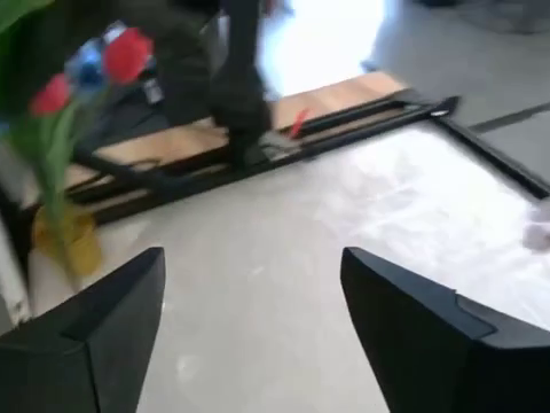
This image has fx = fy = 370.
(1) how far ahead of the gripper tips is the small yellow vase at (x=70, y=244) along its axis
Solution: 31.8 cm
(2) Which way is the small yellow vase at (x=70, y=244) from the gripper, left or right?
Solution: Left
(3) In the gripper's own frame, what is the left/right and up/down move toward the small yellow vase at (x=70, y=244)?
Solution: Left: 20.7 cm, down: 15.5 cm
